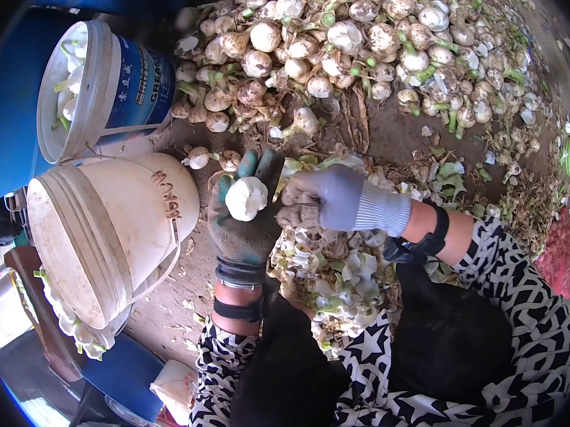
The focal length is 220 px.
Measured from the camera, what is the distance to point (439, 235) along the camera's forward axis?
0.216 m

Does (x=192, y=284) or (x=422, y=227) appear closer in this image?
(x=422, y=227)

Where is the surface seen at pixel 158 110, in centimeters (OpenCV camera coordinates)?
(-28.6, -22.8, 39.4)

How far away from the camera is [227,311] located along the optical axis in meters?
0.282

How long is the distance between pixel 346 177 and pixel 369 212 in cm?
4.6

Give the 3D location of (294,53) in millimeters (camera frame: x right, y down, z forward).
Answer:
(14, -260, 288)

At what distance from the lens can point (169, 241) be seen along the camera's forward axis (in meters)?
0.411

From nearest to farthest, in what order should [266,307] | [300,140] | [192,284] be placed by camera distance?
[266,307], [300,140], [192,284]

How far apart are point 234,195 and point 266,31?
29.5 centimetres

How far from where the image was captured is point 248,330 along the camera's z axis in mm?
288

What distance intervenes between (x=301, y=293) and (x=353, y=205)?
0.381 meters

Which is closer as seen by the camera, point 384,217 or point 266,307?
point 384,217

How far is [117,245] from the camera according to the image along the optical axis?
9.81 inches

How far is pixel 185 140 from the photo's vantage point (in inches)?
19.12

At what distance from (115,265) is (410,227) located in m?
0.396

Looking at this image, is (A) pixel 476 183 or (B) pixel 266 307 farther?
(A) pixel 476 183

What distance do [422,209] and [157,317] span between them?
1.001 meters

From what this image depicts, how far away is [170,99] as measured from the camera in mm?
411

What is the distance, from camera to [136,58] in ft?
0.857

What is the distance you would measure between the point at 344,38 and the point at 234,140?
322 millimetres

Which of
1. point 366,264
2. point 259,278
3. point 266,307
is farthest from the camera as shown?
point 366,264

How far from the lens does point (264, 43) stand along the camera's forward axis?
30.1 centimetres

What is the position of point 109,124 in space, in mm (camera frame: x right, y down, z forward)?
(-314, -157, 273)
